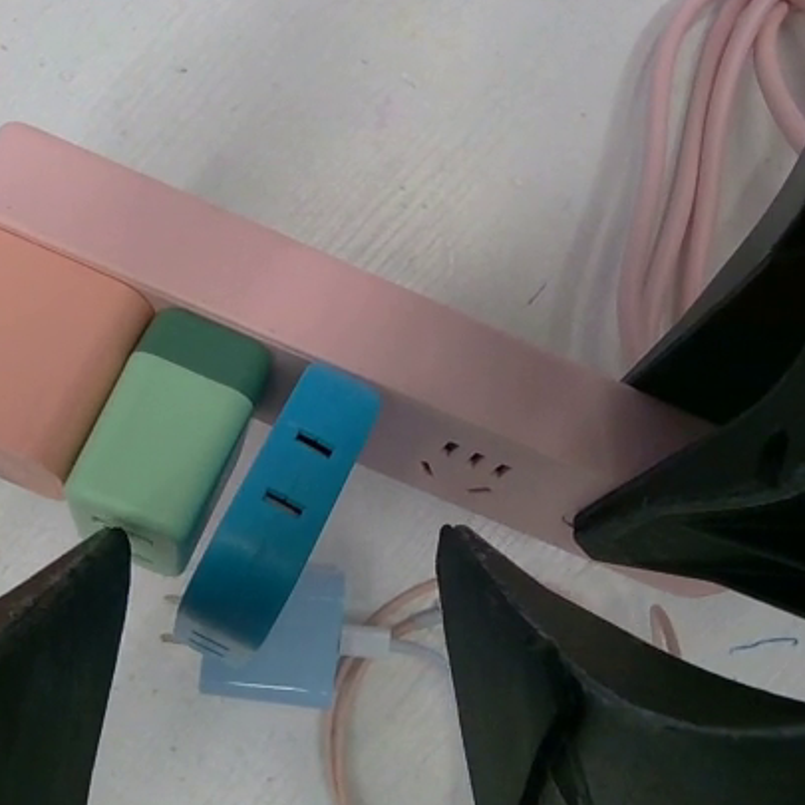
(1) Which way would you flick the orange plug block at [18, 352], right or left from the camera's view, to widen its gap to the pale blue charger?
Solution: left
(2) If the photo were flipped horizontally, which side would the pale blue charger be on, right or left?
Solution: right
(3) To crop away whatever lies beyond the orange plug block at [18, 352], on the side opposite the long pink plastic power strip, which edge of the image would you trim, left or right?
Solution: left
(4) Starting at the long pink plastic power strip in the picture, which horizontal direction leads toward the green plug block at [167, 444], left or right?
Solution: left
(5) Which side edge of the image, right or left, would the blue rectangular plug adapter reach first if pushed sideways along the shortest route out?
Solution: left
